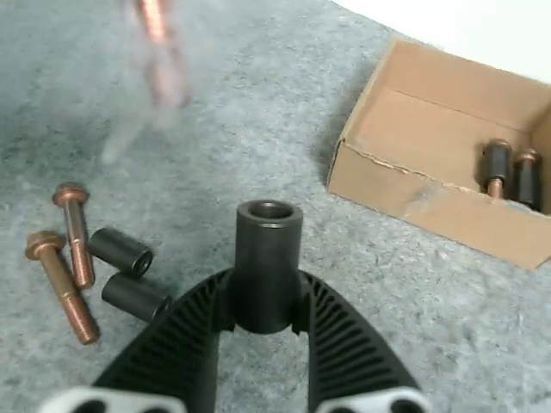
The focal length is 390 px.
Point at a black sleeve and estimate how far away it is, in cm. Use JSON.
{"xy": [269, 258], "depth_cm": 9.6}
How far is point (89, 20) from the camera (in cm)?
39.8
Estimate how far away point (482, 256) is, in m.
0.262
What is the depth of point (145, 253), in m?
0.230
